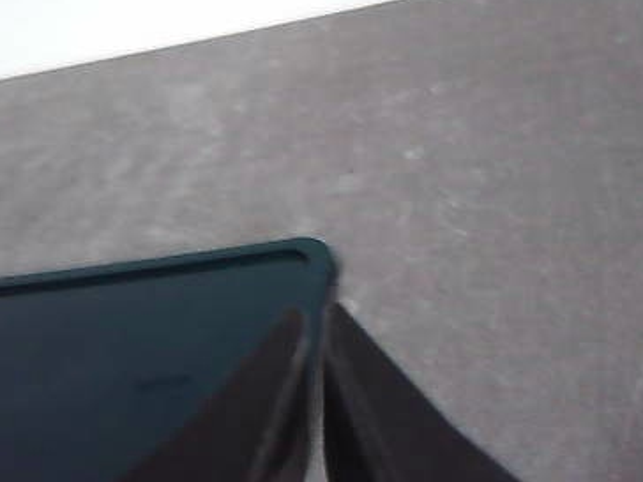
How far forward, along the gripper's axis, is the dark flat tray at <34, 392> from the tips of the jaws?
Approximately 0.213 meters.
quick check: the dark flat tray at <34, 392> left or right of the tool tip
Pretty sure it's left.
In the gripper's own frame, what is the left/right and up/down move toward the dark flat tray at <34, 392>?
Shift 0.134 meters to the left and 0.181 meters down.
